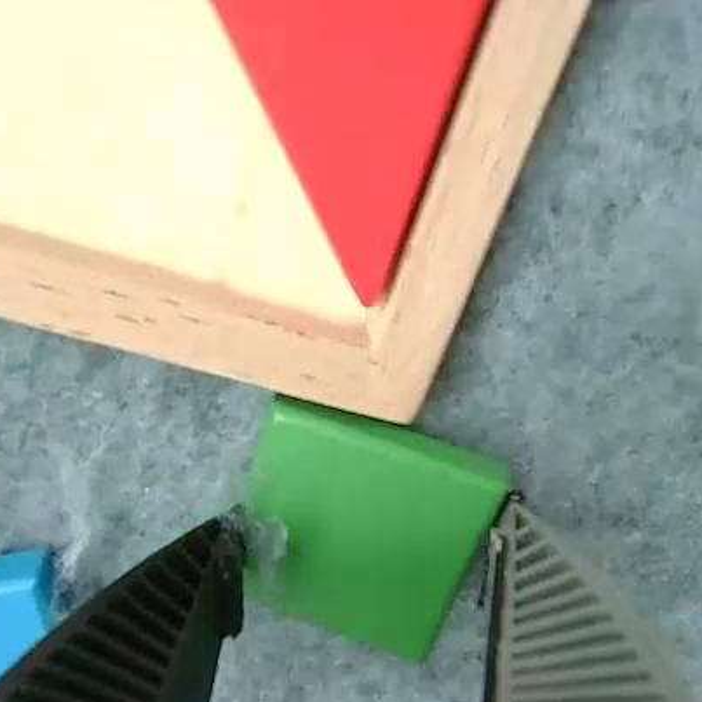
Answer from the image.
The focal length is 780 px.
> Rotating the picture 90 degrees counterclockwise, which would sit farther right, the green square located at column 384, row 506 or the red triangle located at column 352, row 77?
the green square
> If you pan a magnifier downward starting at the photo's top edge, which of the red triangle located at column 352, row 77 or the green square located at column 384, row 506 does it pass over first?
the red triangle
